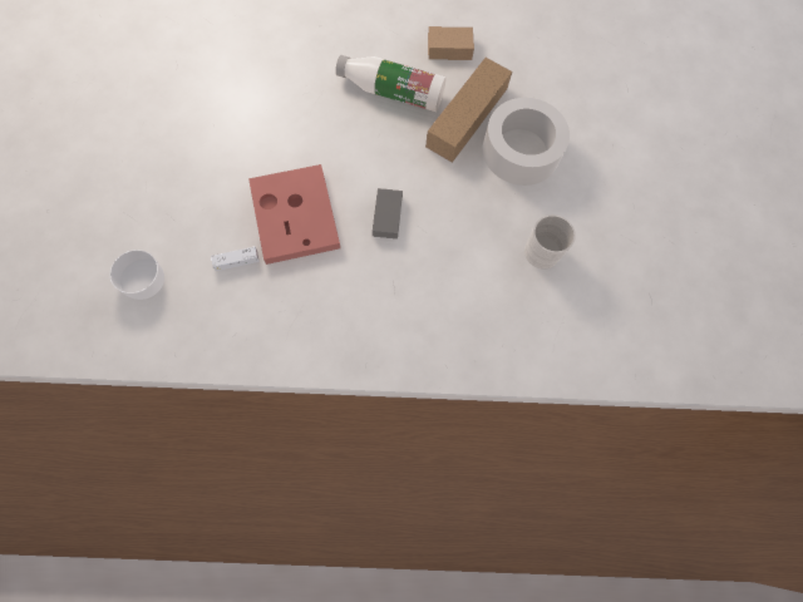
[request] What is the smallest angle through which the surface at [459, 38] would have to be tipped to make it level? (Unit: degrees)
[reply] 0
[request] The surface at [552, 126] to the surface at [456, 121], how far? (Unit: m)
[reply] 0.136
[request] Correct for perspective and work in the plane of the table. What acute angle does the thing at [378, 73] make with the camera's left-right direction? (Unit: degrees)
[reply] 18
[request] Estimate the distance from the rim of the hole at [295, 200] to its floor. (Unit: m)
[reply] 0.014
